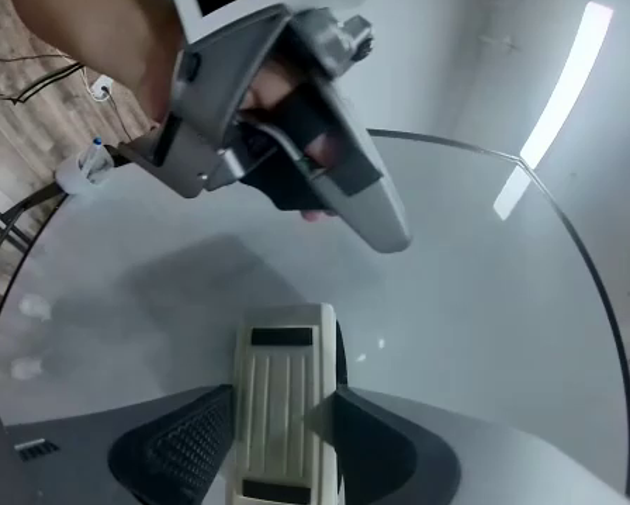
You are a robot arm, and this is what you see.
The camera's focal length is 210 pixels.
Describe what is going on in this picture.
A gripper at the bottom of the view has its dark jaws on either side of a pale, ribbed block over a light-coloured table. Above it, a person's hand is holding another grey and black gripper-like device. A wood-look floor with some cables shows at the upper left.
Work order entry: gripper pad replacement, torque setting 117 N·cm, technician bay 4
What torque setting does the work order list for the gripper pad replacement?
117 N·cm
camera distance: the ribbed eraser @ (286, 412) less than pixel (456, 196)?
yes
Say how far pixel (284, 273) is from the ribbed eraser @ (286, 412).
about 97 mm
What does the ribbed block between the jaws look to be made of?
It looks like it is made of pale, hard plastic.
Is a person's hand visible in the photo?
Yes, near the top.
